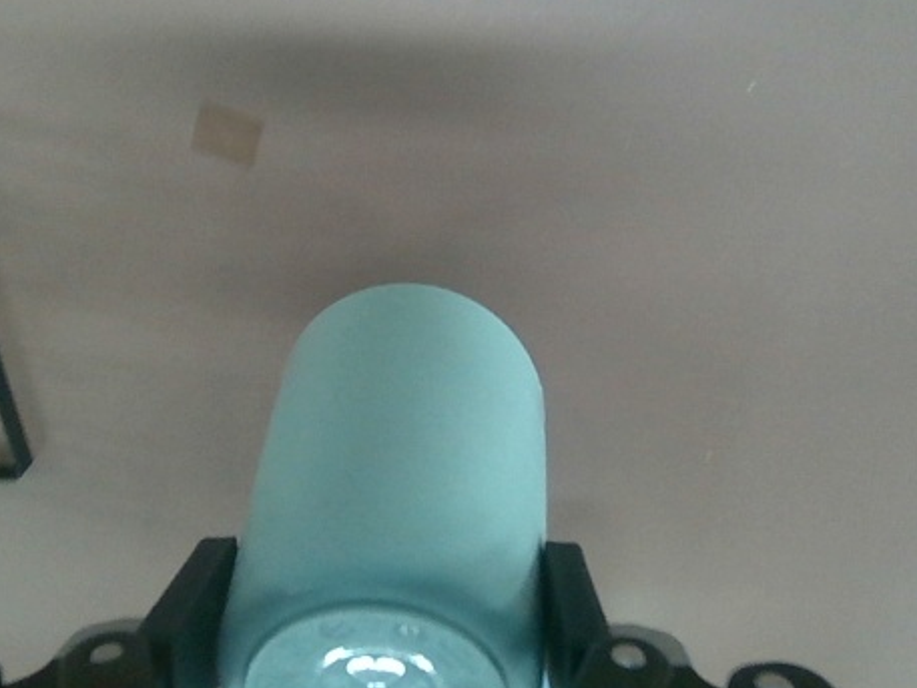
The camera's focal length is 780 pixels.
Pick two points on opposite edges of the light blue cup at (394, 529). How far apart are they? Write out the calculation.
Actual size: about 5.5 cm
Edge pixels: (247, 526), (544, 534)
Size in pixels = sqrt((544 - 247)^2 + (534 - 526)^2) = 297 px
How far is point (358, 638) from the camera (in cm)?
12.0
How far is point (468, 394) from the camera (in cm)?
16.0
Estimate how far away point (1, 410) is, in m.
0.420
